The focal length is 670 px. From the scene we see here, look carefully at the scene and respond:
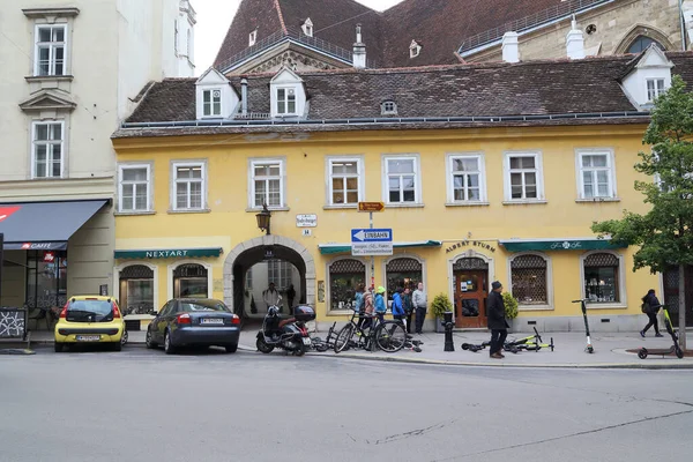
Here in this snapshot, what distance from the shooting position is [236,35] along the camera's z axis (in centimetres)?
5159

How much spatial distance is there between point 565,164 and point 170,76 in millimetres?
17130

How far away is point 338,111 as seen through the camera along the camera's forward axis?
2356 cm

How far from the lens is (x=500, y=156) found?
74.5 ft

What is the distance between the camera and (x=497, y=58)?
43.7 m

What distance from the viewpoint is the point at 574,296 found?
22.1m

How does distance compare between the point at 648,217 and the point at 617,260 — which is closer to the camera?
the point at 648,217

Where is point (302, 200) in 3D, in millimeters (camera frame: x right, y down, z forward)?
(-1506, -1036, 22578)

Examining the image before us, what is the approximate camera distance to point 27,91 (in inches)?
926

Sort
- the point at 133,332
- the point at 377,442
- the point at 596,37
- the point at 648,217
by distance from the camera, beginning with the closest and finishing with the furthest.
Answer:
the point at 377,442 → the point at 648,217 → the point at 133,332 → the point at 596,37

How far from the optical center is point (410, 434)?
7.10 metres

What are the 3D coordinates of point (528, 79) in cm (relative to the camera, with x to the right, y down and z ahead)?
(683, -570, 2505)

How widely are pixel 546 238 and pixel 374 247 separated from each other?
317 inches

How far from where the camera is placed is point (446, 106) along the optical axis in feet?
77.4

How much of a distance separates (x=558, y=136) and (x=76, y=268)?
55.7ft

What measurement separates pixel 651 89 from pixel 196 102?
1601 centimetres

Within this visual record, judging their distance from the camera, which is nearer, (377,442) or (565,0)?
(377,442)

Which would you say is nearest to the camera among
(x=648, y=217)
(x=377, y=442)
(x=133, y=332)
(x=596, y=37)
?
(x=377, y=442)

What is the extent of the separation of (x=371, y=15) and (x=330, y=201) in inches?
1500

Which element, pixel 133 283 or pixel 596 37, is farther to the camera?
pixel 596 37

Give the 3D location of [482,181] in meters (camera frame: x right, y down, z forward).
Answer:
(4.61, -1.67, 22.67)

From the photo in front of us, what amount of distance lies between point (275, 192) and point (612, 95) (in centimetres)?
1243

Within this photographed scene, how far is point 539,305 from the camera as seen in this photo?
22203 mm
